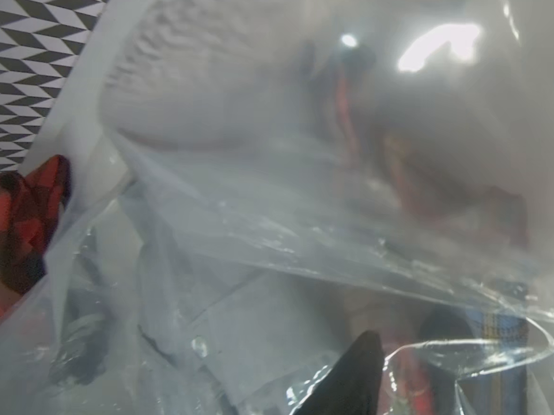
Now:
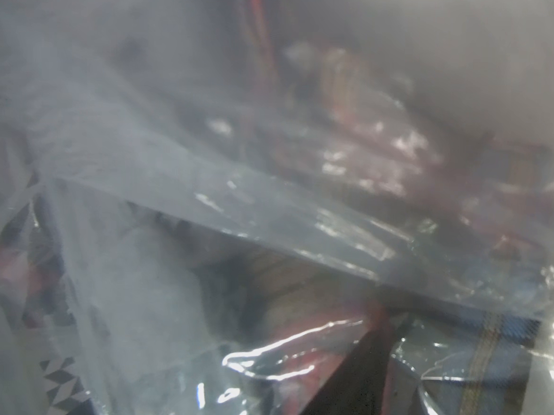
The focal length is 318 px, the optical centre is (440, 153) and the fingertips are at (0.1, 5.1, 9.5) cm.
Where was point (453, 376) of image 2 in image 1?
[481, 377]
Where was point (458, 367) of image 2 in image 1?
[483, 369]
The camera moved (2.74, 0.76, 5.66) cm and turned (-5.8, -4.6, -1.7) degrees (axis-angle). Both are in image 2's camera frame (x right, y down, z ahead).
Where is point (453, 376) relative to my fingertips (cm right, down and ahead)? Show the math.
In image 1: (481, 377)
Lens distortion: small
Without the rotation = (481, 377) rotated by (5.8, 4.6, 1.7) degrees = (498, 336)
Shift in x = 498 - 453 = 45 px
Pixels from centre = 498 - 440 = 58 px
Depth = (focal length × move right - pixels from centre × move ahead) / shift = (318 × 2.74 - 58 × 5.66) / 45 = (871.32 - 328.28) / 45 = 543.04 / 45 = 12.1 cm
Right of the camera ≈ 0.5 cm
Down from the camera ≈ 7.9 cm
Offset = (right, down, depth) - fingertips = (0.5, 7.9, 12.1) - (0.1, 5.1, 9.5) = (0.4, 2.8, 2.6) cm
If I closed now, would that point be between the fingertips? no
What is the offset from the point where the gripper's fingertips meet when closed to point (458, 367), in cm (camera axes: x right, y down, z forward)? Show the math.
In image 1: (483, 369)
Lens distortion: small, but non-square pixels can throw off triangulation
Depth ≈ 12.0 cm
Right of the camera ≈ 0.7 cm
Down from the camera ≈ 7.5 cm
Offset = (right, down, depth) - fingertips = (0.7, 7.5, 12.0) - (0.1, 5.1, 9.5) = (0.6, 2.4, 2.5) cm
If I closed now, would that point be between the fingertips? no
